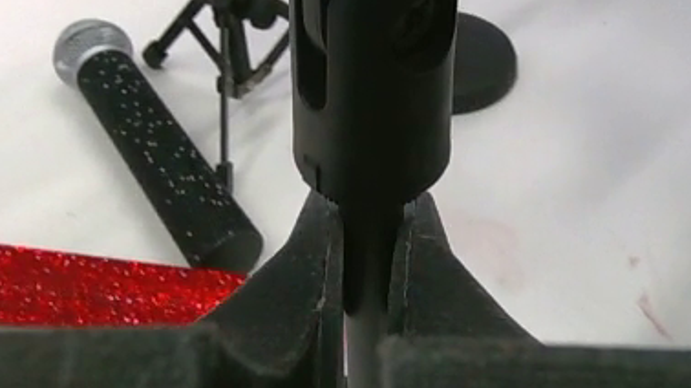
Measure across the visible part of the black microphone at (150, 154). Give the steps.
Actual span ≈ 3.7 cm
Edges: (130, 168), (184, 131)
Apparent span = √((184 − 130)² + (168 − 131)²) = 65 px
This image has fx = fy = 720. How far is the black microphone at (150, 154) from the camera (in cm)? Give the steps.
Depth = focal length × actual span ÷ apparent span = 720 × 3.7 ÷ 65 = 41.0 cm
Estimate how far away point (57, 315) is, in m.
0.333
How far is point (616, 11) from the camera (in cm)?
59.0
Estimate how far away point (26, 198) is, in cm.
42.5
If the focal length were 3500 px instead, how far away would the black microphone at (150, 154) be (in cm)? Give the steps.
Depth = focal length × actual span ÷ apparent span = 3500 × 3.7 ÷ 65 = 199.2 cm
